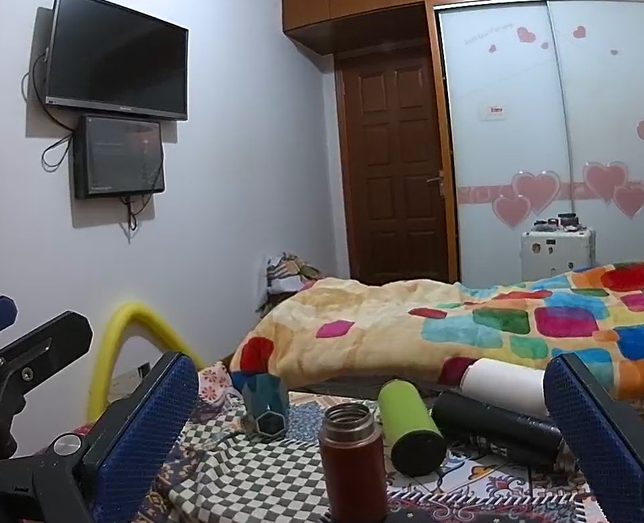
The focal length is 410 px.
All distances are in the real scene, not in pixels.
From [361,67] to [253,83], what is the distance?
1.126m

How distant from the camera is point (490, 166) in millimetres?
2162

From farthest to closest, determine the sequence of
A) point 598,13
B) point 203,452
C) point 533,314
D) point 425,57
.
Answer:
point 425,57 → point 598,13 → point 533,314 → point 203,452

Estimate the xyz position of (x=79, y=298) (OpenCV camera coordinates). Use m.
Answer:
(-0.850, 0.136, 1.260)

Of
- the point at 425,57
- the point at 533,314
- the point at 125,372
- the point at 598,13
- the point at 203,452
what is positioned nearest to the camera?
the point at 203,452

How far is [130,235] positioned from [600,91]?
245.0 centimetres

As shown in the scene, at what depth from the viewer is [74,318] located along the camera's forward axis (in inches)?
5.57

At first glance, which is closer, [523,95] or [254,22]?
[523,95]

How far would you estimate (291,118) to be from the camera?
8.745ft

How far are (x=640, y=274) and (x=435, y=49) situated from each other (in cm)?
175.8

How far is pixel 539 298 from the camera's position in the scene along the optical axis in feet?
3.304

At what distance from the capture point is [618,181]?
182.2cm

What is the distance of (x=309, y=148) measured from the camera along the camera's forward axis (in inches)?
114.16

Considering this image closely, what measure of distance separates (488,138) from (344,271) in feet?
5.264

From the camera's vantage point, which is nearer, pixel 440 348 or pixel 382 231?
pixel 440 348

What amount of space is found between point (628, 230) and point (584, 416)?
238.9 cm

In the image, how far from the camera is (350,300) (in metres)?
1.156

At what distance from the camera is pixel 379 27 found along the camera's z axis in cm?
248.8

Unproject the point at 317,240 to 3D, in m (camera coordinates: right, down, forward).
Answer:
(-0.035, -0.152, 2.991)

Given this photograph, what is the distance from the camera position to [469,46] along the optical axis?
206.8 centimetres

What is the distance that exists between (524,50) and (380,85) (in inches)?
48.27

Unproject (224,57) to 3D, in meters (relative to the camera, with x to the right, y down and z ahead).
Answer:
(-0.544, -1.068, 1.971)
